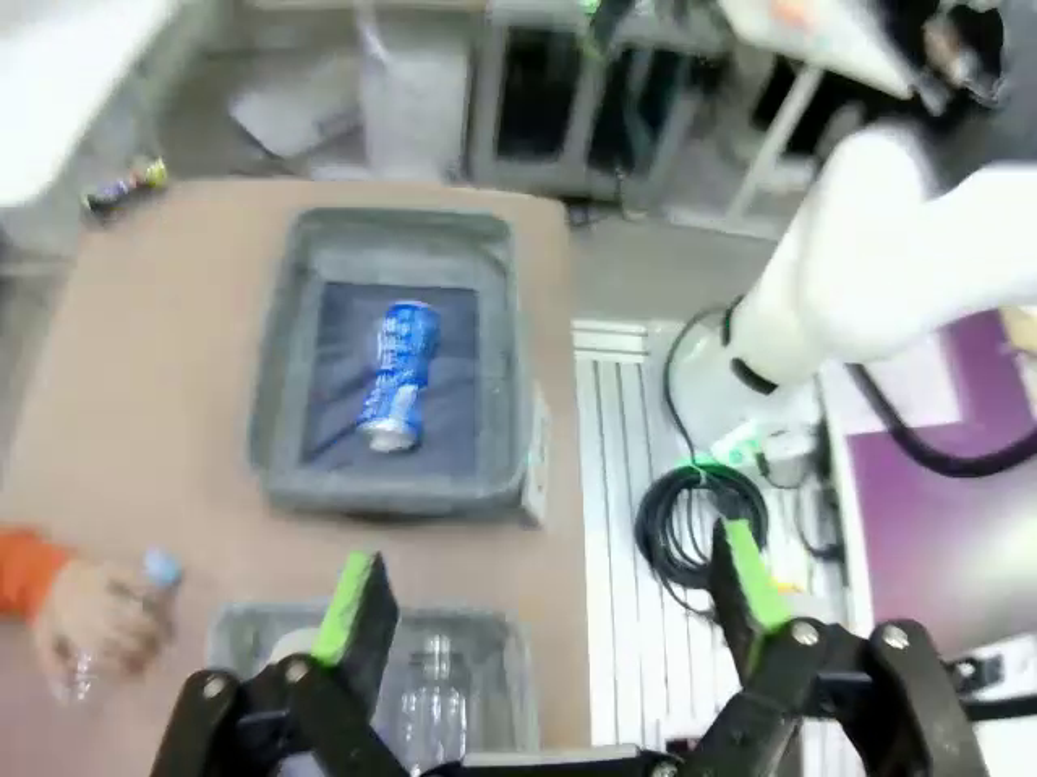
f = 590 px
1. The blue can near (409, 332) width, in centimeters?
4.4
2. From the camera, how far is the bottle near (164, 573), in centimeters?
41.2
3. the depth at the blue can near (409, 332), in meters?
0.523
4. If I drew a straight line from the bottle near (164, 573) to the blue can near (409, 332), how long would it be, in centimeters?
30.5
